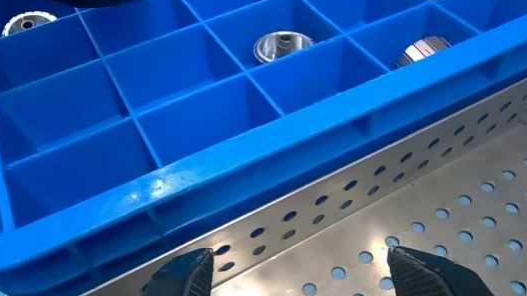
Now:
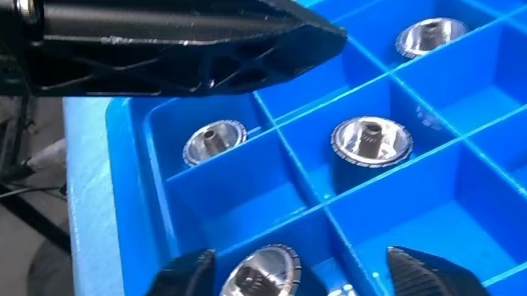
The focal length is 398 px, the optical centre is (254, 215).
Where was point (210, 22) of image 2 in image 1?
out of view
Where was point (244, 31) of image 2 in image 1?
out of view
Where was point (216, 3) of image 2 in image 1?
out of view
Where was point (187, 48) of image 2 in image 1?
out of view
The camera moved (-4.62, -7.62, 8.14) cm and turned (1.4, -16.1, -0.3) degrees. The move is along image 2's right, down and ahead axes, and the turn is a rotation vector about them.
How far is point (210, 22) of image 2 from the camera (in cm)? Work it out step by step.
Match in image 1: out of view, so can't triangulate
Depth by eye ≈ 8.8 cm
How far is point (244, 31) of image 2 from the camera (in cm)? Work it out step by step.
Match in image 1: out of view, so can't triangulate
Depth by eye ≈ 9.1 cm
